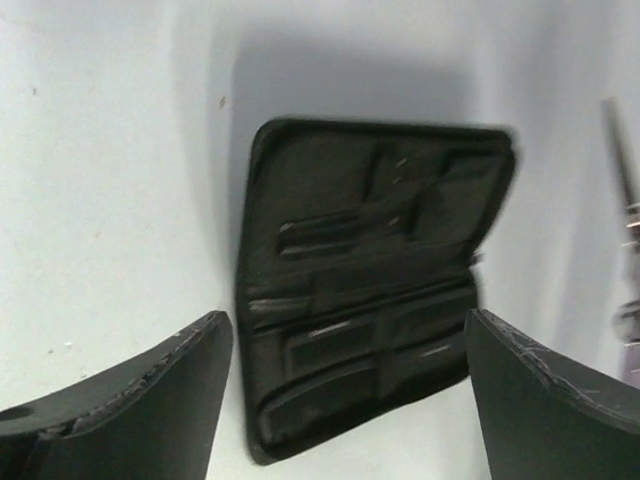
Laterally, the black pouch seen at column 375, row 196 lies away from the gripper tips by 0.6in right.
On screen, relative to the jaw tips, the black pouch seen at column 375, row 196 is higher.
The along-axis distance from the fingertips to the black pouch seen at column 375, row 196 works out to 5.7in.
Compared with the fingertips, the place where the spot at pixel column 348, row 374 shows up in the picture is lower.
